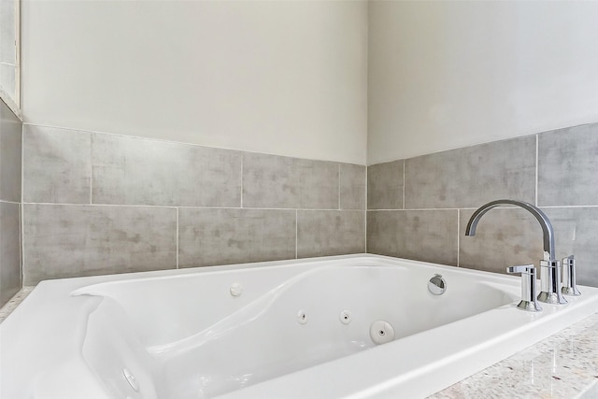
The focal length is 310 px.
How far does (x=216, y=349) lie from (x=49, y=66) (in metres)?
1.11

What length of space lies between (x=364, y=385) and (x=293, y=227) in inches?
45.9

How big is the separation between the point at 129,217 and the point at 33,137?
0.39 meters

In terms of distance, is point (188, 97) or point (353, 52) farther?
point (353, 52)

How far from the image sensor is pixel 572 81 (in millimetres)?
1017

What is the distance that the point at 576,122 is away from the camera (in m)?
1.01

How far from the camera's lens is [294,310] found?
122 centimetres

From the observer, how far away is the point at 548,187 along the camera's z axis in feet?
3.48

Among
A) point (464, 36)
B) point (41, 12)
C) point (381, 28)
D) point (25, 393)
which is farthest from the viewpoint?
point (381, 28)

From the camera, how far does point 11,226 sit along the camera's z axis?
0.89 meters

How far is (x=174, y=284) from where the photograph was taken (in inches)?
40.9

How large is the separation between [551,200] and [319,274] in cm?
87

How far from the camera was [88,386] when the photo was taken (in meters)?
0.36

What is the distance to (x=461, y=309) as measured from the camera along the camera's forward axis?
108cm

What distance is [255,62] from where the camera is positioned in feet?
4.73

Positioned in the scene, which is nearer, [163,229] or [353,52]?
[163,229]

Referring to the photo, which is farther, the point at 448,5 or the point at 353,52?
the point at 353,52

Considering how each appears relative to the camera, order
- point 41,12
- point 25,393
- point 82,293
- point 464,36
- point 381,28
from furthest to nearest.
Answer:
point 381,28
point 464,36
point 41,12
point 82,293
point 25,393

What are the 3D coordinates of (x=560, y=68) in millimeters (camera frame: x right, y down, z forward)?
(874, -438, 1042)

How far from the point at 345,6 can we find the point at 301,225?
1.25m

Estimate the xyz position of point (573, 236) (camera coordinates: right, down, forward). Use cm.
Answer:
(88, 12, 100)

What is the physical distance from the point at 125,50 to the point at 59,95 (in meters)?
0.28

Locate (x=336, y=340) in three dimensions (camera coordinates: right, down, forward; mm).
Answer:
(156, 580, 1280)
